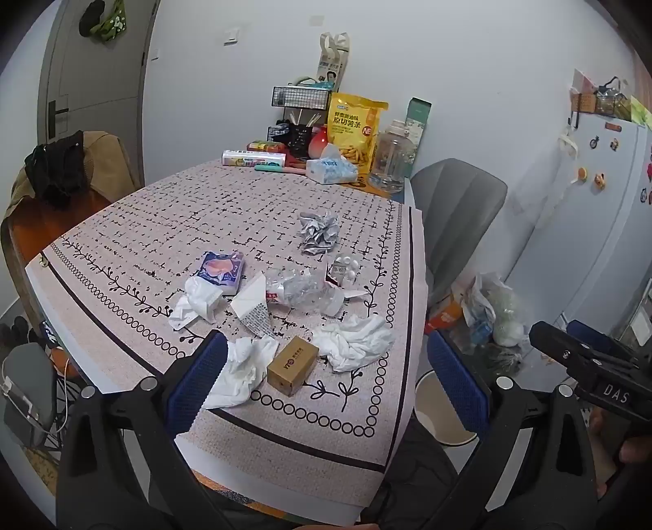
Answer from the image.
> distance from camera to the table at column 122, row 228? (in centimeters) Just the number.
35.9
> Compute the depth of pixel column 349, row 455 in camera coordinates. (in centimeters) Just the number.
16.6
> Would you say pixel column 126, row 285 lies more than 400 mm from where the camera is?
no
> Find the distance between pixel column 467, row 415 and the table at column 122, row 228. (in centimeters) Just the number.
54.1
